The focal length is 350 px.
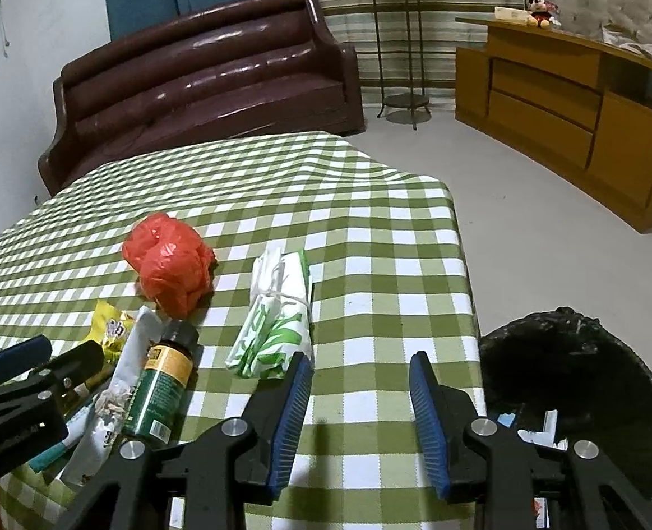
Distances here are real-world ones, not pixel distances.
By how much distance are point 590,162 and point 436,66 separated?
1.203 m

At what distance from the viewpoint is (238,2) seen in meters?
1.726

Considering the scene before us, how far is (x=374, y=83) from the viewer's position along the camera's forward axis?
200.3 centimetres

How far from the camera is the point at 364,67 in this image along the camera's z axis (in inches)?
77.38

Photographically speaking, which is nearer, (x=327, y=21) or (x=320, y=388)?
(x=320, y=388)

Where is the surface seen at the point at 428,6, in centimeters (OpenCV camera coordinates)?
(57.7, -161.2, 163.8)

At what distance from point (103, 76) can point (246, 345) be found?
2427 millimetres

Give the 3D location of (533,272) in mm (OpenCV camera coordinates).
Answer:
(641, 18, 937)

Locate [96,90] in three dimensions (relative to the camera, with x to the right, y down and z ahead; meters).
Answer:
(-1.503, -1.116, 1.654)

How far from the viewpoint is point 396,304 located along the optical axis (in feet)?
0.581

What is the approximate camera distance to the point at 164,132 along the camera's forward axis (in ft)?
5.109

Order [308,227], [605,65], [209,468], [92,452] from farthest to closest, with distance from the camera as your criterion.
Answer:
[605,65]
[308,227]
[92,452]
[209,468]

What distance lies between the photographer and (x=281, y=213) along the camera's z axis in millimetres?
262

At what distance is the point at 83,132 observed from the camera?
5.499 feet

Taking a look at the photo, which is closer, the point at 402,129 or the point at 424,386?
the point at 424,386

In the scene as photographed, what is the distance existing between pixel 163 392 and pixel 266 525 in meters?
0.075

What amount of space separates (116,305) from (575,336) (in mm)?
381

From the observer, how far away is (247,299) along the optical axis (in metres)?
0.204

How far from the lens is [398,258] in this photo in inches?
8.01

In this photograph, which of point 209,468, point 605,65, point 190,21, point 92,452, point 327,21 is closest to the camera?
point 209,468

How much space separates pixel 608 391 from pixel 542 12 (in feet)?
6.051

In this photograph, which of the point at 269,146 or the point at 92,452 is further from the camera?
the point at 269,146

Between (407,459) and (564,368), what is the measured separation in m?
0.244
